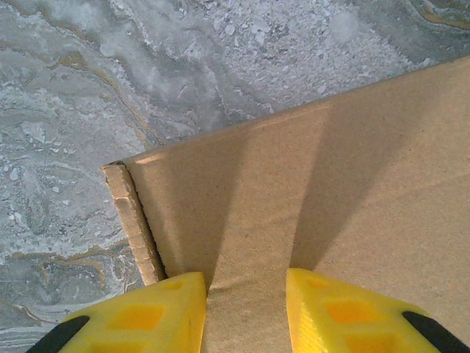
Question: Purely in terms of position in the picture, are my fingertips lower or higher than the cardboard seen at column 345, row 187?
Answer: Lower

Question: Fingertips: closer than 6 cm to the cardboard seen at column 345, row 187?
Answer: Yes

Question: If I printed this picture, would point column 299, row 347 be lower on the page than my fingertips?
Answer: Yes

